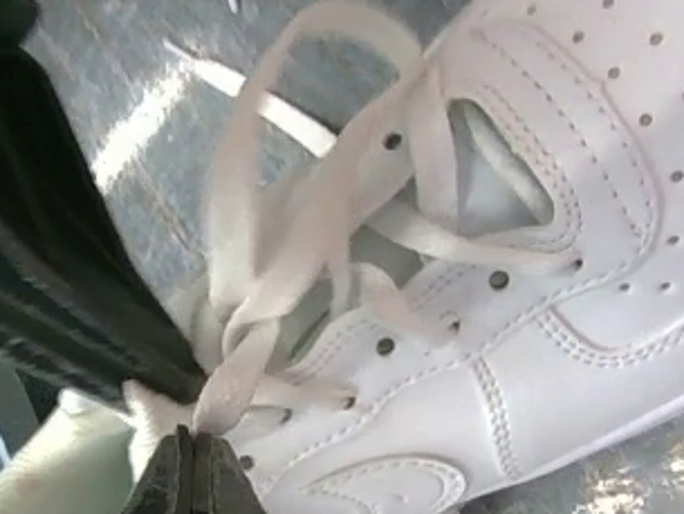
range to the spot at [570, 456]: 8.2 in
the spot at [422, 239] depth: 6.8 in
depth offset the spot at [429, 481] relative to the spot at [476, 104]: 1.3 in
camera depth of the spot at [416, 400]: 7.3 in
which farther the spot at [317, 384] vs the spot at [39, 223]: the spot at [317, 384]
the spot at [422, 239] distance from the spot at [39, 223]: 2.8 in
